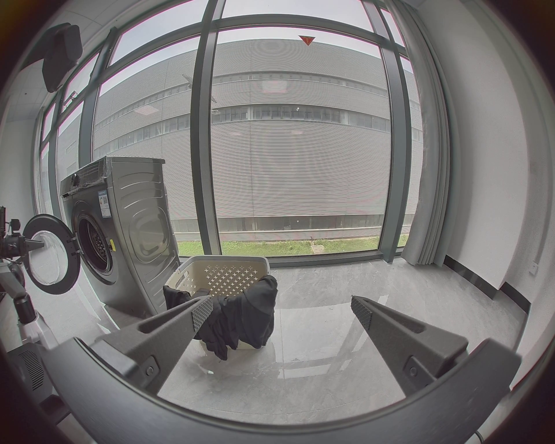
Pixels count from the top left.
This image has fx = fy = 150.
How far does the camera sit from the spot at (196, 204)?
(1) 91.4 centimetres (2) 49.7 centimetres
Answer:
(1) 91.4 centimetres
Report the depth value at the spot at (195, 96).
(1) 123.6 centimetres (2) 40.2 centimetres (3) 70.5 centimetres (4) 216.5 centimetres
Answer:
(3) 70.5 centimetres
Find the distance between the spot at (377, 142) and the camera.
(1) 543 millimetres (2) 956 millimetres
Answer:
(2) 956 millimetres
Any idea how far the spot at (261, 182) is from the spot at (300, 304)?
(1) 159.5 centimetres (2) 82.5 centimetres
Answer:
(2) 82.5 centimetres
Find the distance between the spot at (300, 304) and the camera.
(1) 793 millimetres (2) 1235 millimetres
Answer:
(1) 793 millimetres
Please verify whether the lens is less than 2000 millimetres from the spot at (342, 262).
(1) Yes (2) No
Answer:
(1) Yes
